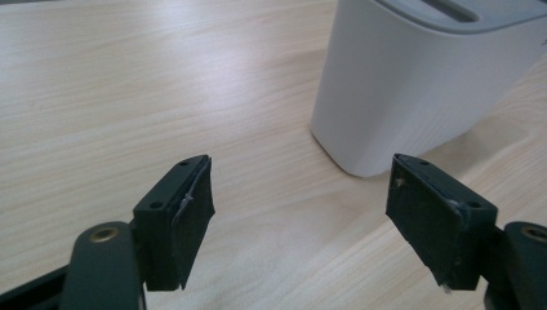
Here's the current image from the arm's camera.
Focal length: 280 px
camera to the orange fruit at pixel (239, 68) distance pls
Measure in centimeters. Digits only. no orange fruit in view
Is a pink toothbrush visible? no
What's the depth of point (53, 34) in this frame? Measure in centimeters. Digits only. 27.0
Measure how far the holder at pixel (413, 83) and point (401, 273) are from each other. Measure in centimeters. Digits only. 10.7
